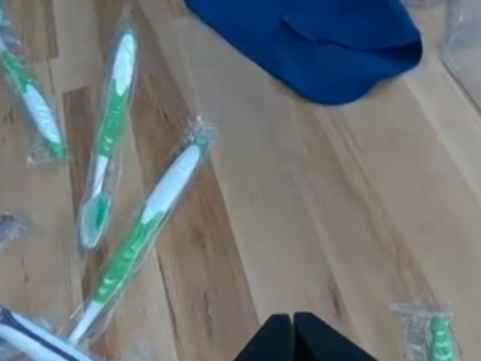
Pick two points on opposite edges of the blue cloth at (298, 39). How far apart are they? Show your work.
True size ≈ 13.3 cm
Edge pixels: (225, 39), (419, 39)
Size in pixels = 419 − 225 = 194 px
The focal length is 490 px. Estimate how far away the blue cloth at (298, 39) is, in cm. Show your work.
Distance from the camera = focal length × true size ÷ size in pixels = 490 × 13.3 ÷ 194 = 33.6 cm
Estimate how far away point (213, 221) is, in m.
0.27
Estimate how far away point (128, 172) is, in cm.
29.7
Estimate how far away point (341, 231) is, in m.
0.26
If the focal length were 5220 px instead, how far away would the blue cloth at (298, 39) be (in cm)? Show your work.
Distance from the camera = focal length × true size ÷ size in pixels = 5220 × 13.3 ÷ 194 = 357.9 cm
